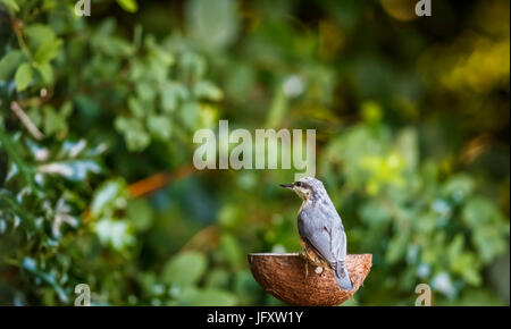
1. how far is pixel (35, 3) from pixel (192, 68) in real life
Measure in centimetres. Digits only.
34
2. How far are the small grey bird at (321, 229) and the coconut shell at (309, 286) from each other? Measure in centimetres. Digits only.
6
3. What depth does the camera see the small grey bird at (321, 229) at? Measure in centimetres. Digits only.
113
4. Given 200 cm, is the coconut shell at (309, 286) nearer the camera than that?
Yes.
